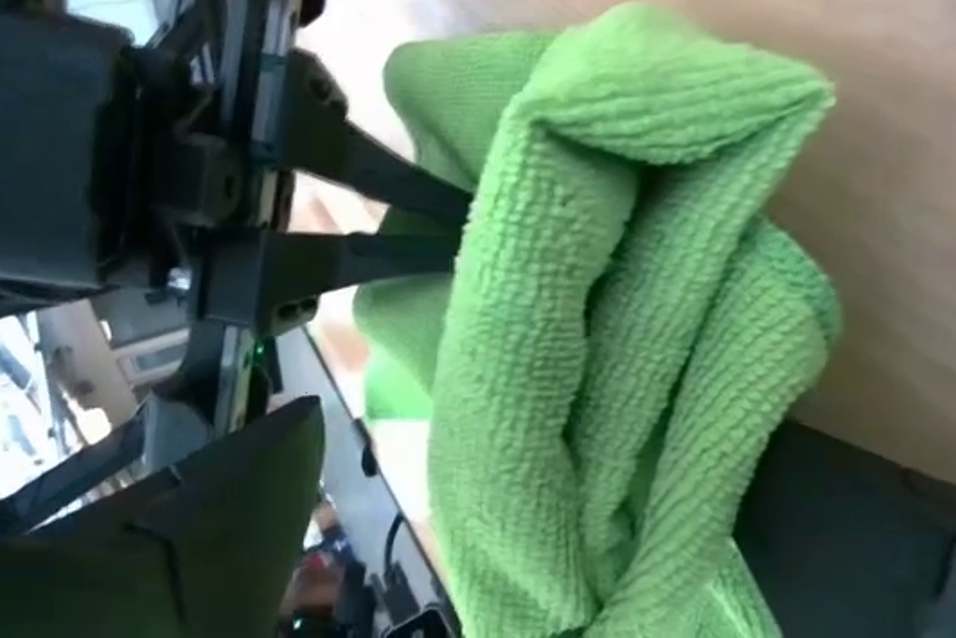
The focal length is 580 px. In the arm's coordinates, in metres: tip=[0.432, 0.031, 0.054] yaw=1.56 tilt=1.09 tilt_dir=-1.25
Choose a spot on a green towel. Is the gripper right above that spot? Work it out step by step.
Green towel: at (608, 358)
Where the gripper would land: (733, 324)
Offset right in the image ≈ 0.013 m, ignoring height (the point only appears left of the landing spot because of the viewpoint)
Offset up in the image ≈ 0.022 m, ignoring height (the point only appears below the landing spot because of the viewpoint)
Image right, in the arm's axes = (cos(yaw), sin(yaw)) = (cos(1.56), sin(1.56)) = (0.011, 1.000)
Image up, in the arm's axes = (-sin(yaw), cos(yaw)) = (-1.000, 0.011)
Move = offset right × image right + offset up × image up = 0.013 × (0.011, 1.000) + 0.022 × (-1.000, 0.011) = (-0.022, 0.013) m
Goal = tip + move = (0.432, 0.031) + (-0.022, 0.013) = (0.410, 0.044) m
Distance to move = √((-0.022)² + 0.013²) = 0.026 m
Lined up (within 0.02 m)? 0.026 ≥ 0.02, so no
